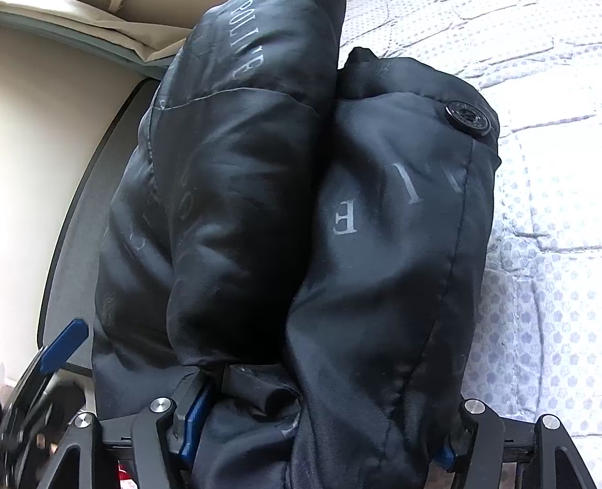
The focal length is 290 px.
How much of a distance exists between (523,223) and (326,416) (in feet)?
0.34

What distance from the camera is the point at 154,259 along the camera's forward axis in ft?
0.37

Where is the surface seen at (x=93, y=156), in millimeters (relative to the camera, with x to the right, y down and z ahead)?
(-759, -347, 828)

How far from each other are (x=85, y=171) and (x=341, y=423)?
113.0 centimetres

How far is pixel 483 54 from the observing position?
0.410ft

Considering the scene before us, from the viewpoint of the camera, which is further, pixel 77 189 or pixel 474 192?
pixel 77 189

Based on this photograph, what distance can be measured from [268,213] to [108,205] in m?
1.02

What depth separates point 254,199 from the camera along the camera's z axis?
0.267 feet

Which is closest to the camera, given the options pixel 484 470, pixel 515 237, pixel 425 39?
pixel 484 470

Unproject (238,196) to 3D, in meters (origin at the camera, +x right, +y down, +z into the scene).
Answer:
(-0.018, -0.014, 0.082)

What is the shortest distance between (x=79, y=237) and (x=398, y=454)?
105.4 centimetres

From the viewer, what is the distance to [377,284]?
6.2 centimetres

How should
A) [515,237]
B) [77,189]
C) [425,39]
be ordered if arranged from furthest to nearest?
1. [77,189]
2. [425,39]
3. [515,237]

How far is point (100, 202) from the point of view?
32.63 inches

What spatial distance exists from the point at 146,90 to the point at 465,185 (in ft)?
3.94

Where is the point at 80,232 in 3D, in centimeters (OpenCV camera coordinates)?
(-74.5, -6.3, 77.1)

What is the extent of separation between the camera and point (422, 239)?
0.06m

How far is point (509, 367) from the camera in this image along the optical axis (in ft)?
0.25

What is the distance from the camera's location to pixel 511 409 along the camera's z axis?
0.07 meters

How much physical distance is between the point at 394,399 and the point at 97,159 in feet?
3.78

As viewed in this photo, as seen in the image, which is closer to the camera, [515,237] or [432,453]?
[432,453]

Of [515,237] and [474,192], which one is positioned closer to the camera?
[474,192]

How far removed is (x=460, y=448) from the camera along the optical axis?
0.05 metres
